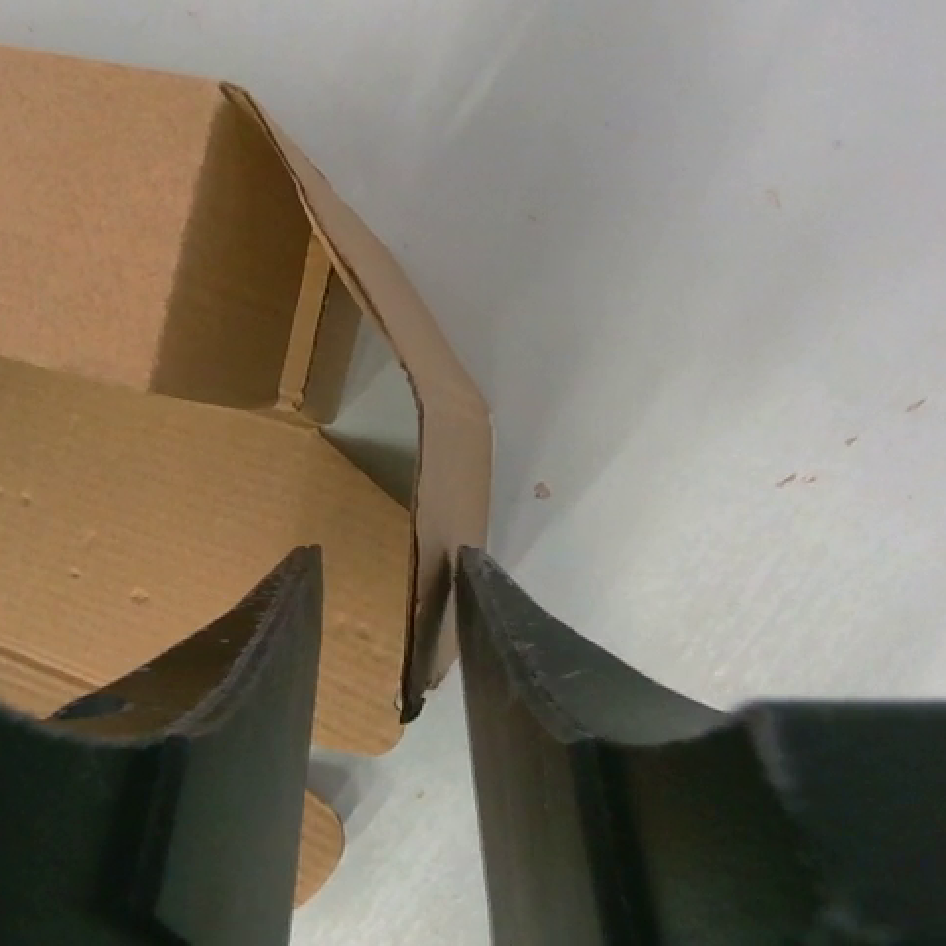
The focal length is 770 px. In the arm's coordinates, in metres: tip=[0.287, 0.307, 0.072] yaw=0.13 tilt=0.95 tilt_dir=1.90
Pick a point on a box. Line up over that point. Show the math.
Box: pixel (44, 442)
Going straight down, the gripper lands at: (433, 552)
Offset right in the image ~ -0.106 m
Offset up in the image ~ 0.029 m
Image right, in the arm's axes = (cos(yaw), sin(yaw)) = (cos(0.13), sin(0.13)) = (0.992, 0.130)
Image up, in the arm's axes = (-sin(yaw), cos(yaw)) = (-0.130, 0.992)
Move = offset right * image right + offset up * image up = -0.106 * (0.992, 0.130) + 0.029 * (-0.130, 0.992) = (-0.109, 0.015) m
New position = tip + move = (0.287, 0.307) + (-0.109, 0.015) = (0.178, 0.322) m
Distance to move = sqrt((-0.109)**2 + 0.015**2) = 0.110 m
Lined up to begin with (within 0.02 m)? 0.110 >= 0.02, so no
